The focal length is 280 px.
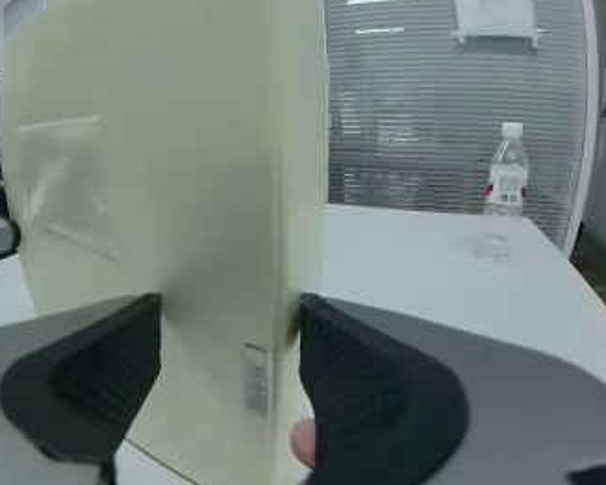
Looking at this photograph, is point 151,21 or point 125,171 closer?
point 151,21

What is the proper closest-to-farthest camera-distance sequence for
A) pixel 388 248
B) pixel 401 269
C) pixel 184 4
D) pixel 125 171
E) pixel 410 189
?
pixel 184 4 → pixel 125 171 → pixel 401 269 → pixel 388 248 → pixel 410 189

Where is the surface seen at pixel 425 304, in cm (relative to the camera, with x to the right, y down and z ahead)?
(16.6, 8.7, 39.7)

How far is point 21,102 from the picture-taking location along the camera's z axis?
0.256 feet

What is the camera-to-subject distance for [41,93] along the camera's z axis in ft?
0.24

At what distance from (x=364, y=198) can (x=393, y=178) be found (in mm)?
151

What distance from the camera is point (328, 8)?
888 mm

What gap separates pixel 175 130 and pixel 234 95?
0.075 feet

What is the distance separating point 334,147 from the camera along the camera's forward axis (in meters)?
1.15

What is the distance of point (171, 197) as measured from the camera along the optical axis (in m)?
0.08

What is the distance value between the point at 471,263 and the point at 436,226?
0.15 m

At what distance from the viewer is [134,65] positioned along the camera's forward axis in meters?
0.07

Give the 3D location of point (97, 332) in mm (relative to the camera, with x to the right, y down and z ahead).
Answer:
(-50, 26, 60)

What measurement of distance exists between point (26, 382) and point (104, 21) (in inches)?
4.30

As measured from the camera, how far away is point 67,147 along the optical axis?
0.08 meters

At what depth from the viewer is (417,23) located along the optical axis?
853 mm

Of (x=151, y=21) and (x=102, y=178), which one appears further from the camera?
(x=102, y=178)

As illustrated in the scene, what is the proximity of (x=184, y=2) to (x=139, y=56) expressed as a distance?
2.3 cm

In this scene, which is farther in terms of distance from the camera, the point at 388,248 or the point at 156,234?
the point at 388,248

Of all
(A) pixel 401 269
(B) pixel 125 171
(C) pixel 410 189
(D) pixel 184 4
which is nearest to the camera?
(D) pixel 184 4

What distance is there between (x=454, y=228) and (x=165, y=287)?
0.63 metres

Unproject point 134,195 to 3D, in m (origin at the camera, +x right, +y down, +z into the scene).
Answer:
(-0.058, -0.015, 0.086)

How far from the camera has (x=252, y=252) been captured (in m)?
0.09
